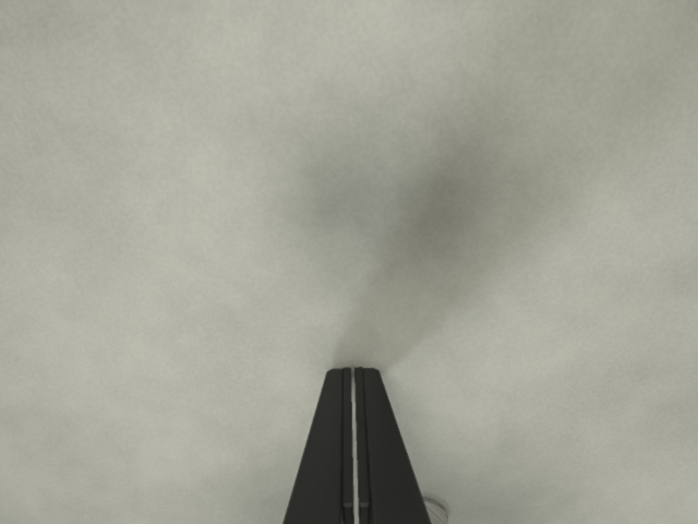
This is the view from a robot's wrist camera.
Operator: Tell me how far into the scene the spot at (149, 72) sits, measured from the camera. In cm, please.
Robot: 8.6
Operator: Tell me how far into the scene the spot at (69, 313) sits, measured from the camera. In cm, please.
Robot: 11.3
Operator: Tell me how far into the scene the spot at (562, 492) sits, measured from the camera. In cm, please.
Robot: 13.9
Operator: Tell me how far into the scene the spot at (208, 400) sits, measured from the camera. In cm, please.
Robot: 12.5
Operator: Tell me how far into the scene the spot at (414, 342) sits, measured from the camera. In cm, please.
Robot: 11.4
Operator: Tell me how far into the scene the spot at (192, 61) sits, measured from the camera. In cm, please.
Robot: 8.5
